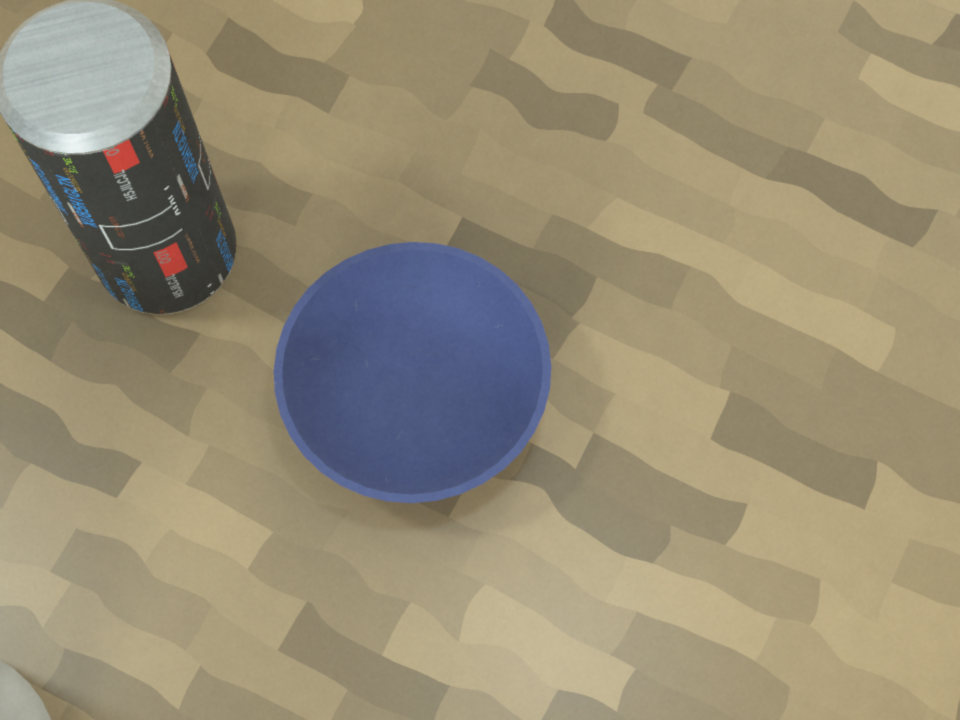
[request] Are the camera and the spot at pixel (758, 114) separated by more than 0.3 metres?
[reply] yes
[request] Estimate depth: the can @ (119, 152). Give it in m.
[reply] I'd say 0.474 metres.
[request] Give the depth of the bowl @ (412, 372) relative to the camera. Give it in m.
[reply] 0.577 metres or so.
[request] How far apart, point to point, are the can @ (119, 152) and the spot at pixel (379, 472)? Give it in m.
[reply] Looks like 0.149 metres.
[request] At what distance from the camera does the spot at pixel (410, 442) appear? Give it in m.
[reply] 0.568 metres.
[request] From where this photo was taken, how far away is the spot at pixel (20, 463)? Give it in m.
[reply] Around 0.572 metres.
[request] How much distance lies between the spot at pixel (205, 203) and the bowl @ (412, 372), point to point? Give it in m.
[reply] Somewhere around 0.097 metres.
